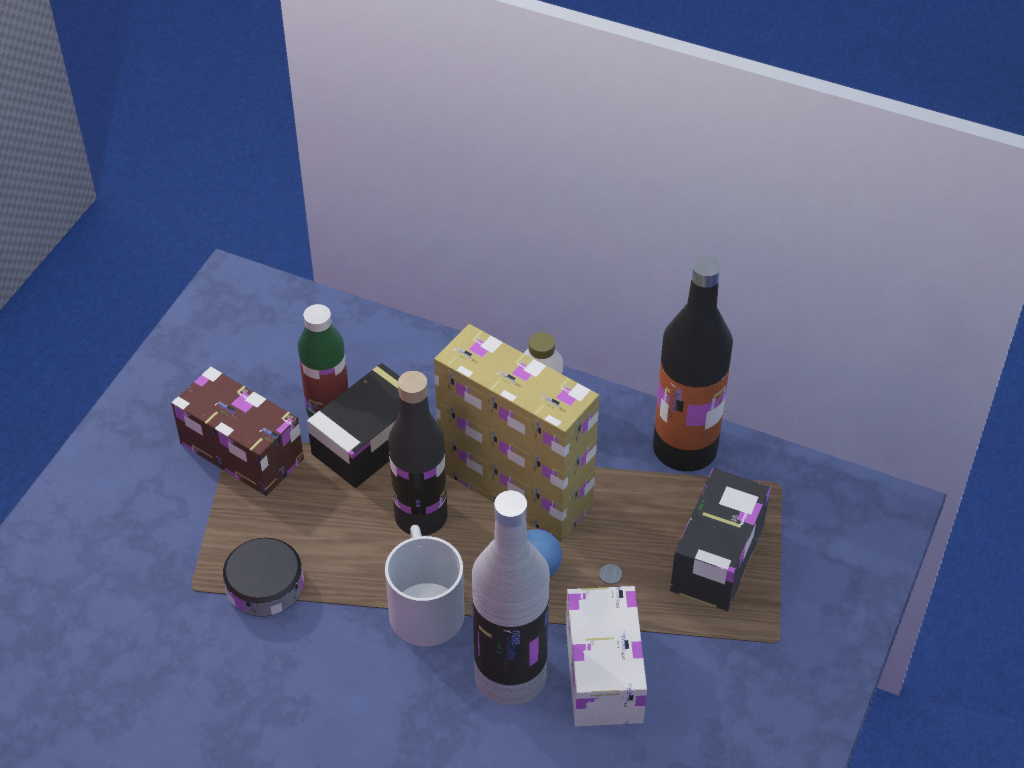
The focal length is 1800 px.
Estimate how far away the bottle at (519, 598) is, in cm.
175.3
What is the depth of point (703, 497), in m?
1.961
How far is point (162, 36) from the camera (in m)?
3.850
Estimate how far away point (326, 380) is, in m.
2.066
